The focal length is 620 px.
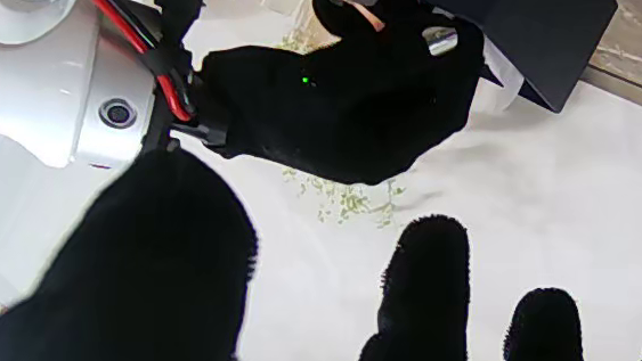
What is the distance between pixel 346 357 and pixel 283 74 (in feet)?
1.611

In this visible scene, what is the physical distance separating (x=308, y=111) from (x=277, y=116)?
1.4cm

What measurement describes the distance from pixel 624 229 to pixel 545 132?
0.134m

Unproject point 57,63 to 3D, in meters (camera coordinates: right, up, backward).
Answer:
(-0.097, 0.043, -0.282)

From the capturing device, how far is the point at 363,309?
2.400 ft

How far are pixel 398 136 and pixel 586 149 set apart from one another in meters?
0.352

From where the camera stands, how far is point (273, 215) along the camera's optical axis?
85.0 centimetres

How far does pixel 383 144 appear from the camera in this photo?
0.322 m

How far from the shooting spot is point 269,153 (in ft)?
1.063

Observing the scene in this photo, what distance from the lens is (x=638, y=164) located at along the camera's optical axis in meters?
0.557

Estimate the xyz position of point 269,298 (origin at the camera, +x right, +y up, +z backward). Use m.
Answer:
(-0.061, -0.152, -0.825)

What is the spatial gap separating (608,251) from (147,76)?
447 millimetres

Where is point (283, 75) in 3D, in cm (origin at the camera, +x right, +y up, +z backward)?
(-1.5, 4.8, -31.4)

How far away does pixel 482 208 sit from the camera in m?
0.658

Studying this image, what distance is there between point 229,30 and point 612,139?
1.913 feet

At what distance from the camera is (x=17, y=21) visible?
281 mm

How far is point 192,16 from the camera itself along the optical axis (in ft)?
0.989

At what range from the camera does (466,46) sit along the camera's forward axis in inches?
12.28
